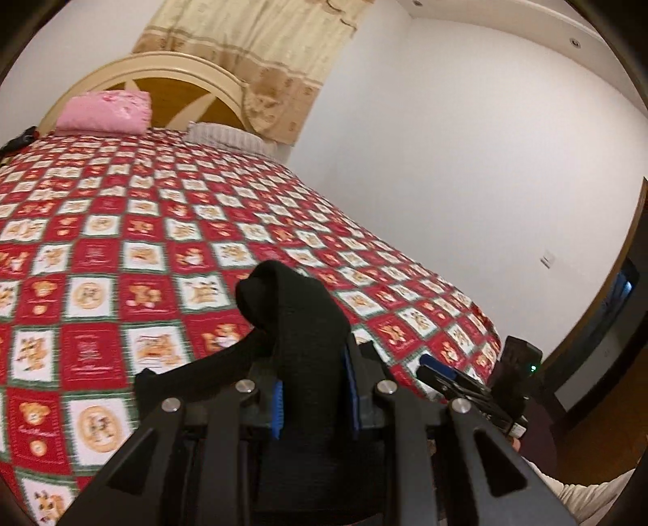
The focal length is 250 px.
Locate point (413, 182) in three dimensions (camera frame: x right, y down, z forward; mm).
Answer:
(677, -649, 1546)

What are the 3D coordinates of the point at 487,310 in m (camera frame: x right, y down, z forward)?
(1.002, 0.203, 1.193)

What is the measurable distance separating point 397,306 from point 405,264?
37.9cm

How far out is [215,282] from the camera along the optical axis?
0.397 meters

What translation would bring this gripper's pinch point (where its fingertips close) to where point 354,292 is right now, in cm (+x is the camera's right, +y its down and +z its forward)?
(8.2, 0.0, 39.0)

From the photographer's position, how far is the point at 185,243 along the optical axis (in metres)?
0.442

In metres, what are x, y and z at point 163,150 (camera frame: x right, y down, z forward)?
(-0.678, -0.557, 0.847)

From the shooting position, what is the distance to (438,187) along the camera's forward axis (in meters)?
1.407

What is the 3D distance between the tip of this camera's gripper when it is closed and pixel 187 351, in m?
0.228

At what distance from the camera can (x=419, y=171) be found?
150.4 cm

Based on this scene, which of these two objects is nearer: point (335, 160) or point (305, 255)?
point (305, 255)

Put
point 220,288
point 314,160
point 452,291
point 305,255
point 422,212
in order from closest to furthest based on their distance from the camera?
point 220,288
point 305,255
point 452,291
point 422,212
point 314,160

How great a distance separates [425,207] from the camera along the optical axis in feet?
4.893

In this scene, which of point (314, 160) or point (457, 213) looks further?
point (314, 160)

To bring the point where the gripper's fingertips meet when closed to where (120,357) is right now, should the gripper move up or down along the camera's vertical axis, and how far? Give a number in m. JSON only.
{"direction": "down", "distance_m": 0.062}

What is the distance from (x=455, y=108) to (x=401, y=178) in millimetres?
704

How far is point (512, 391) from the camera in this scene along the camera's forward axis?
0.602 ft

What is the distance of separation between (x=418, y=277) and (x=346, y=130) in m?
1.797

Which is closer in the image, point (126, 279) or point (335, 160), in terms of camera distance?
point (126, 279)

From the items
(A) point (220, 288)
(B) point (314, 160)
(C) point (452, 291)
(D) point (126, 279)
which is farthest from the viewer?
(B) point (314, 160)

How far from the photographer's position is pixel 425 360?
299mm

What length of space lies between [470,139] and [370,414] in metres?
1.766

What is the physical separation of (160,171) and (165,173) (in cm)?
2.3

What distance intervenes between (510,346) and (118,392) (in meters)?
0.474

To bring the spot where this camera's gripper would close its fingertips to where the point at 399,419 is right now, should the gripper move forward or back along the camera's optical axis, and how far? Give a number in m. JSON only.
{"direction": "back", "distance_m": 0.067}

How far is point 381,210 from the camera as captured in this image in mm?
1762

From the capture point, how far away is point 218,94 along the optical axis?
4.115 feet
